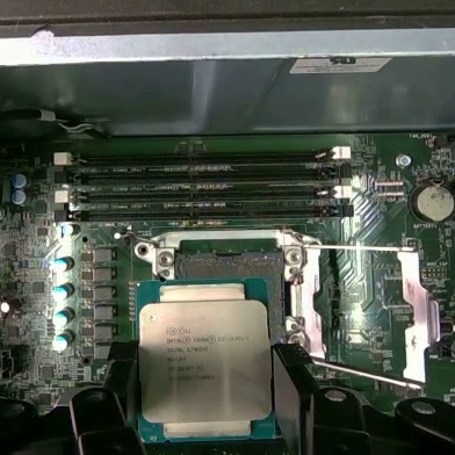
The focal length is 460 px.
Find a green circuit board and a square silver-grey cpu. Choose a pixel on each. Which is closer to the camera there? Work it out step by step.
Green circuit board: pixel (342, 190), depth ≈ 24.0 cm
Square silver-grey cpu: pixel (206, 356), depth ≈ 14.7 cm
Compare the depths: 14.7 < 24.0
Closer to the camera: square silver-grey cpu
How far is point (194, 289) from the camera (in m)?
0.16
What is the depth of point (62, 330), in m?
0.25
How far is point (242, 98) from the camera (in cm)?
18.2
